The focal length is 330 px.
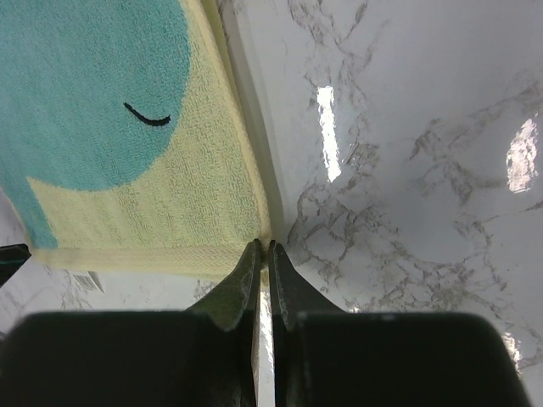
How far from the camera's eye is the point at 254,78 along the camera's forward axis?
128 millimetres

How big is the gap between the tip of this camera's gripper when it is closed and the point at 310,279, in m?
0.025

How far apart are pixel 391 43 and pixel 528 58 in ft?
0.117

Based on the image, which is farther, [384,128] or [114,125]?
[114,125]

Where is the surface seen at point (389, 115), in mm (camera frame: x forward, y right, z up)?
(109, 40, 29)

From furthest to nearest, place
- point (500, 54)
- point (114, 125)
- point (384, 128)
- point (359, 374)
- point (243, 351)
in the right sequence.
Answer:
point (114, 125) > point (384, 128) > point (500, 54) > point (243, 351) > point (359, 374)

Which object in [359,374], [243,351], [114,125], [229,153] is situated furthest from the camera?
[114,125]

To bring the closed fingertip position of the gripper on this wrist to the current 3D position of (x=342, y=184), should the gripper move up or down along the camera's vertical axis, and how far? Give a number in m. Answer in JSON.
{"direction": "up", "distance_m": 0.028}

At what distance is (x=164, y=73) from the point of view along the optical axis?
14.6 cm

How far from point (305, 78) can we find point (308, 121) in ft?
0.050

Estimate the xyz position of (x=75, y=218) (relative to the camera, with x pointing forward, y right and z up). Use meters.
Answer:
(0.232, -0.137, -0.010)

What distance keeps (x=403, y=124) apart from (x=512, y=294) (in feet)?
0.223

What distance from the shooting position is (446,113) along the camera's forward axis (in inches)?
3.96

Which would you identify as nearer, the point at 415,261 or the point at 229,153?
the point at 415,261

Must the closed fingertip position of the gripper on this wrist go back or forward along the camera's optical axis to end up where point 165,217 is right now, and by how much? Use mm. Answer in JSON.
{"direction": "forward", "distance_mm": 33}

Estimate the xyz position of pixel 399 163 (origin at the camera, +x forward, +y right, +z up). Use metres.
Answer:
(0.113, 0.044, 0.014)

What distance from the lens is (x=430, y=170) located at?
0.357 ft

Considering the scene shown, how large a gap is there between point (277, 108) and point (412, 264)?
78 mm

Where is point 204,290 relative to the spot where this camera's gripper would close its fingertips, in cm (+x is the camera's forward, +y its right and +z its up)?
(4.5, -3.6, -3.0)

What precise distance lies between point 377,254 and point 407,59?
0.070 m

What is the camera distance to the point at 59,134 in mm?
205

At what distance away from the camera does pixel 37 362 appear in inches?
1.24

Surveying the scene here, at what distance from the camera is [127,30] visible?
147 millimetres

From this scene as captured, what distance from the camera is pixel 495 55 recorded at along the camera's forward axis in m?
0.090

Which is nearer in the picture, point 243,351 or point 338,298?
point 243,351

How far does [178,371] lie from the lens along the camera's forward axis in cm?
3.1

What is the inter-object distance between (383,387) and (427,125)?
3.70 inches
